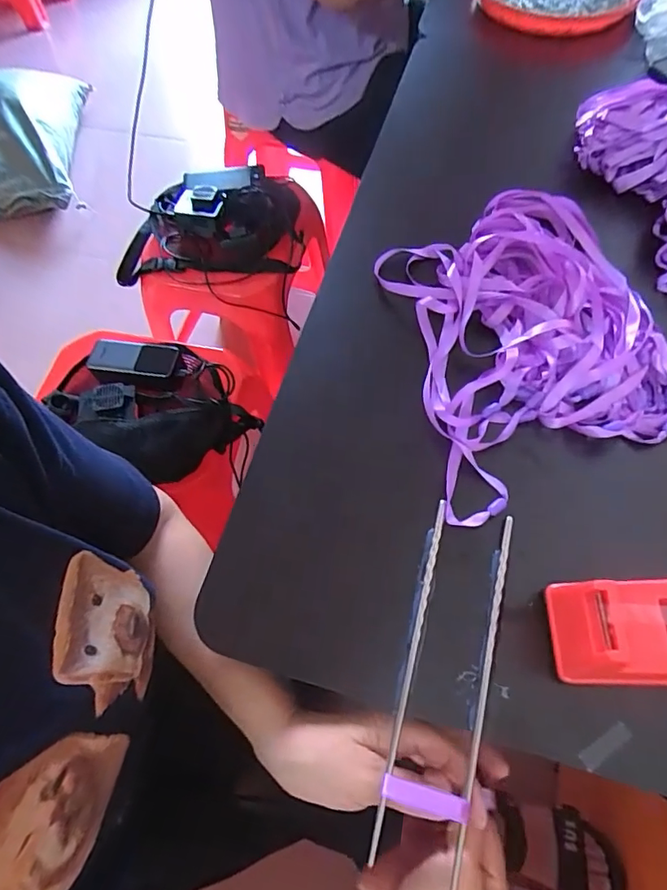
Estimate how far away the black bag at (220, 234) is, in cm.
91.9
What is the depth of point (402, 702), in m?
0.331
